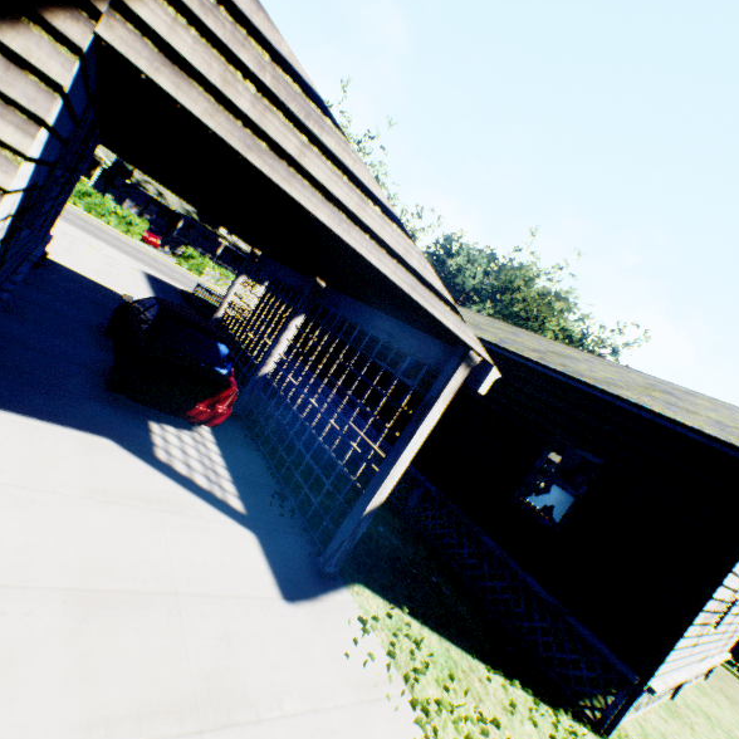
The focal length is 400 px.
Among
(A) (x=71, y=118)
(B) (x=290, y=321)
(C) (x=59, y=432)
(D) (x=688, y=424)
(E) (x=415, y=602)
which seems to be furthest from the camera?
(B) (x=290, y=321)

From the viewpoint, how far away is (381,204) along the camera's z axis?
3699 millimetres

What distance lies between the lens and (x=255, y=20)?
2.72 metres

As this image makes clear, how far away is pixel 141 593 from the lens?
3.61m

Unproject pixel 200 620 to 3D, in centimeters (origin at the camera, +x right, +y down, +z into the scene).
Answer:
(-160, 237, 372)

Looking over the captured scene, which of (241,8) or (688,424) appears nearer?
(241,8)

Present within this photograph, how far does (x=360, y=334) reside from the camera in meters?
13.9

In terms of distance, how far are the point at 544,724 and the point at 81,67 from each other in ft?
27.6

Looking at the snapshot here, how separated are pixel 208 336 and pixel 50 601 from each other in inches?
205

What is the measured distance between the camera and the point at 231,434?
8206 millimetres

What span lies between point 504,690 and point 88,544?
568 centimetres

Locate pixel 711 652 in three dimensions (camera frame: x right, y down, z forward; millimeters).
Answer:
(8110, 6730, 9603)

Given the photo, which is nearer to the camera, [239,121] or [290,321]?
[239,121]

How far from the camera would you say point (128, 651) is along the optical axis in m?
3.08

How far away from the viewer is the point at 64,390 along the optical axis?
236 inches

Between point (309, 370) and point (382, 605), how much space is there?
33.9ft

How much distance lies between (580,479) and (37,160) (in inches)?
737

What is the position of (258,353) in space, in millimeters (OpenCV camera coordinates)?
(-5204, -710, 18684)

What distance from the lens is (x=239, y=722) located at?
3.09 metres

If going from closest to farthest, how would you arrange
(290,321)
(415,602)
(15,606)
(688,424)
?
(15,606) < (688,424) < (415,602) < (290,321)

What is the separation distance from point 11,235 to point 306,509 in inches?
211

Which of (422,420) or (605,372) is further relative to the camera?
(605,372)

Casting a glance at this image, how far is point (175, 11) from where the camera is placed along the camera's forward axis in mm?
2494
